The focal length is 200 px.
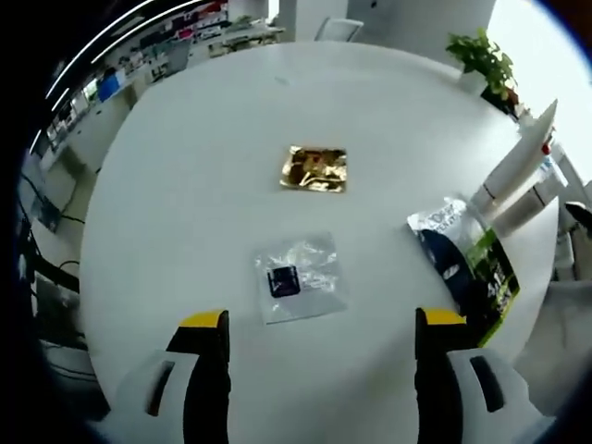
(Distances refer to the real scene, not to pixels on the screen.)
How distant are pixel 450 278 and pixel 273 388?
0.563ft

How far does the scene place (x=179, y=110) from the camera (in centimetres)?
26.8

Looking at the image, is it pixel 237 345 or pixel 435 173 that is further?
pixel 435 173

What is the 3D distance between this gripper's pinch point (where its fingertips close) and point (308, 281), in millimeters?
22

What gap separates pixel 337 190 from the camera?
7.20 inches

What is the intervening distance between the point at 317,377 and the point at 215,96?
45.0 centimetres

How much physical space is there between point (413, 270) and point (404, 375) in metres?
0.090

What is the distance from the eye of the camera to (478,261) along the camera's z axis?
14.9 cm

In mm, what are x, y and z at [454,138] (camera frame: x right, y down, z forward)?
(247, -159, 257)

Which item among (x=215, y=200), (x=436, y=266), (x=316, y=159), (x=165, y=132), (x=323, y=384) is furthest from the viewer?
(x=165, y=132)

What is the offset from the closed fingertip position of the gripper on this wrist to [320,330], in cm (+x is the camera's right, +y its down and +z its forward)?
(0.6, 2.3, 0.3)

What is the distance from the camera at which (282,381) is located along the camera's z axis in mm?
107

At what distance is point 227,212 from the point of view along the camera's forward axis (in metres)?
0.167

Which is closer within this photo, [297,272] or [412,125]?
[297,272]

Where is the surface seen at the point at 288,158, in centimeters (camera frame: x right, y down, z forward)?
(-2.9, -7.4, 19.9)

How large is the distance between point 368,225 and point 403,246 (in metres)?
0.037

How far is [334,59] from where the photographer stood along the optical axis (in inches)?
16.38

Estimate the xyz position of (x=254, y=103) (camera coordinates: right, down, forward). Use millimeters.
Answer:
(-99, -203, 262)

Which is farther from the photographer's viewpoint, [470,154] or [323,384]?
[470,154]

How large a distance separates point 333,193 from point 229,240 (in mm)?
102

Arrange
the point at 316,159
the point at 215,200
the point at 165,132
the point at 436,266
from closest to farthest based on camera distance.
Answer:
the point at 436,266 < the point at 215,200 < the point at 316,159 < the point at 165,132

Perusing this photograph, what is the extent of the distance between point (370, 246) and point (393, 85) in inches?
16.23

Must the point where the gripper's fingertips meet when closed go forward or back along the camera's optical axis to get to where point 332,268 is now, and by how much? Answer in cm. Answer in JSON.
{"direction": "forward", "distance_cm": 2.4}

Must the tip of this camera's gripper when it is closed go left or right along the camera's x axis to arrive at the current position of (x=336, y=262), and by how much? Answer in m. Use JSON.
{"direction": "right", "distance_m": 0.019}

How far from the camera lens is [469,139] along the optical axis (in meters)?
0.268

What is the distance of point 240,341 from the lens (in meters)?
0.119

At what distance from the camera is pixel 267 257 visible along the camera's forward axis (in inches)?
5.92
